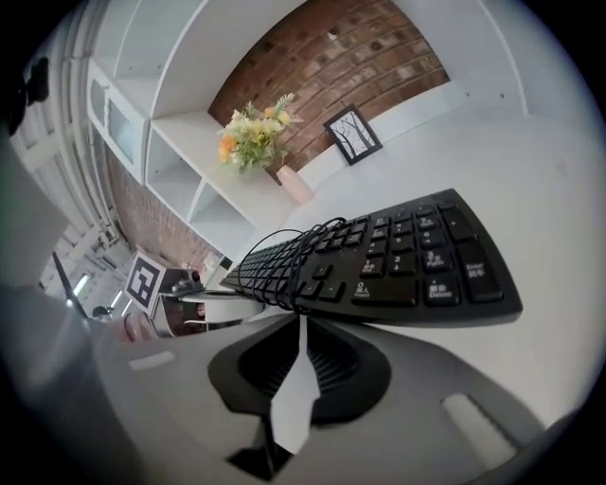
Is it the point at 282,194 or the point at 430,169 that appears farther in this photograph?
the point at 282,194

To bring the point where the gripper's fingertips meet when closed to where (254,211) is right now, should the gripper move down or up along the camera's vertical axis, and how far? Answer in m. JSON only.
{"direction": "up", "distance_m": 0.141}

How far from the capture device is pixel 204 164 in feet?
0.988

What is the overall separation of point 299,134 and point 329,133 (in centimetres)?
14.6

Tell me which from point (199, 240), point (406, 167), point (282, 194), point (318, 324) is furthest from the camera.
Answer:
point (199, 240)

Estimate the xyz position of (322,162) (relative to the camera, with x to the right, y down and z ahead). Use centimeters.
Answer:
(6.0, -26.2, 42.8)

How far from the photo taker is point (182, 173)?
1.550ft

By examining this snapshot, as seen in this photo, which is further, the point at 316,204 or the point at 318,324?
the point at 316,204

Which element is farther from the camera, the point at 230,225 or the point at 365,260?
the point at 230,225

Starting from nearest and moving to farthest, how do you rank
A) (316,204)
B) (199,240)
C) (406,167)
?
(406,167), (316,204), (199,240)

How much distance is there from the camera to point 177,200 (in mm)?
438

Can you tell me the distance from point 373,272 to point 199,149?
1.575ft

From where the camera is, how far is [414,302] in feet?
0.164

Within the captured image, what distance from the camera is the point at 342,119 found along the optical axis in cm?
32.8

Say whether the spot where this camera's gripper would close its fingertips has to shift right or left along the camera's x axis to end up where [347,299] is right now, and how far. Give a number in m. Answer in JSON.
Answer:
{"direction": "right", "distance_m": 0.035}

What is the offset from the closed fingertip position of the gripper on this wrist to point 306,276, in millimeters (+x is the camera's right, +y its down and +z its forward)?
(9, -24, 18)

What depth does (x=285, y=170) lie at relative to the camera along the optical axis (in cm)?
37.2

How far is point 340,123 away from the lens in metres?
0.336

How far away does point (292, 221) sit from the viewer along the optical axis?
0.407 metres

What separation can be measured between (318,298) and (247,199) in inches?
14.34

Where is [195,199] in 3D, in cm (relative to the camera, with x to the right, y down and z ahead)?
(-32.5, -13.2, 36.2)

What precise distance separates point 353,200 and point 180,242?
1711mm

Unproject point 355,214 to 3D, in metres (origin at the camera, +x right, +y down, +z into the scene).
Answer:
(0.087, -0.048, 0.232)

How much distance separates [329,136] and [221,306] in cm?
56.7

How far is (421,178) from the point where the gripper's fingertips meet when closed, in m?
0.245

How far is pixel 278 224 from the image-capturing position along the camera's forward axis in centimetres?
43.4

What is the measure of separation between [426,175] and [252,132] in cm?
34.1
